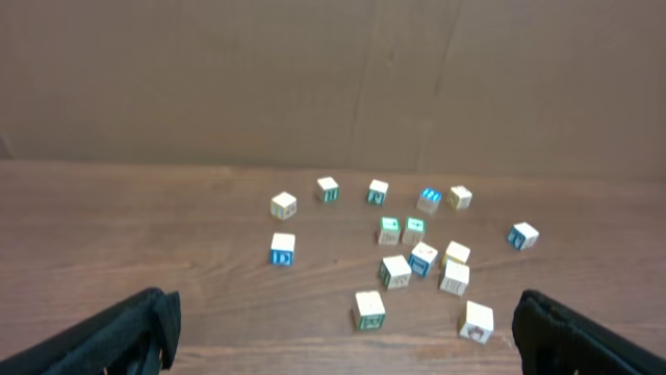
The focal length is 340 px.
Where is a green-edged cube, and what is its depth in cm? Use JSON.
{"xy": [414, 225], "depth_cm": 52.5}
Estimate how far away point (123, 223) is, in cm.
49.8
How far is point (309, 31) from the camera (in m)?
0.556
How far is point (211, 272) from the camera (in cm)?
44.4
